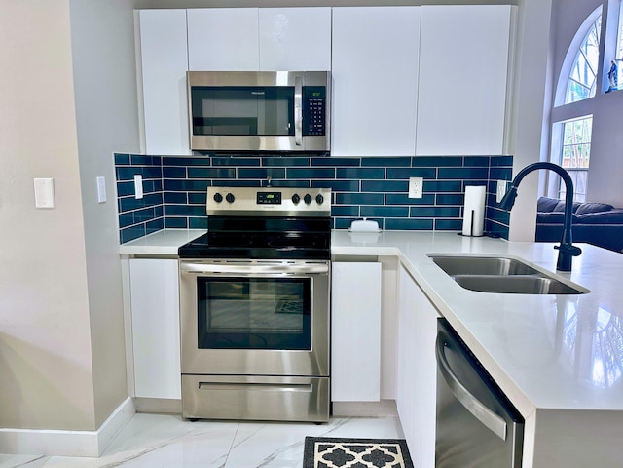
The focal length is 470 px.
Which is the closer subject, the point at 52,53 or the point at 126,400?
the point at 52,53

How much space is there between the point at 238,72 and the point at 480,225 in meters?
1.49

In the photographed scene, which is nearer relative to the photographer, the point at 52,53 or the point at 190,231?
the point at 52,53

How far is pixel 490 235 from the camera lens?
2.52 meters

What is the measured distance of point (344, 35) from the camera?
7.52 feet

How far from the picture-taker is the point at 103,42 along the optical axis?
2.07 m

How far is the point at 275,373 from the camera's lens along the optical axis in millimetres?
2242

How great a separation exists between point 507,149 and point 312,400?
156 cm

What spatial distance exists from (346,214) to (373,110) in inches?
25.2

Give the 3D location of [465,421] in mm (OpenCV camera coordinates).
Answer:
(363, 441, 1098)

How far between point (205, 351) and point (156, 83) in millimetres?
1366

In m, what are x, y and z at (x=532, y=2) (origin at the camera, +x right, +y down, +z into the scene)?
(1.03, -1.08, 2.17)

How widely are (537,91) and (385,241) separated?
100 cm

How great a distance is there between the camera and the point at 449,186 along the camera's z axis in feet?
8.79

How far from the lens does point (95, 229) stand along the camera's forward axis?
2.03 meters

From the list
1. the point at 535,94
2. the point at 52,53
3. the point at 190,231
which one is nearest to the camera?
the point at 52,53

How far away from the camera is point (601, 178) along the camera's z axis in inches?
251

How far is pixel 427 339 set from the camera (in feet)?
5.18

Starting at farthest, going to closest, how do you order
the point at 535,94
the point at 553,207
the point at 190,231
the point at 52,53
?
the point at 553,207 → the point at 190,231 → the point at 535,94 → the point at 52,53

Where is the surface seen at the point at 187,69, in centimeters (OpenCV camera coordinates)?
(-62, -83, 235)

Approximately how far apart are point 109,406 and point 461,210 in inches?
83.0

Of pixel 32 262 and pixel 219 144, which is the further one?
pixel 219 144

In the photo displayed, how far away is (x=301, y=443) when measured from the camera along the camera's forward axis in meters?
2.15
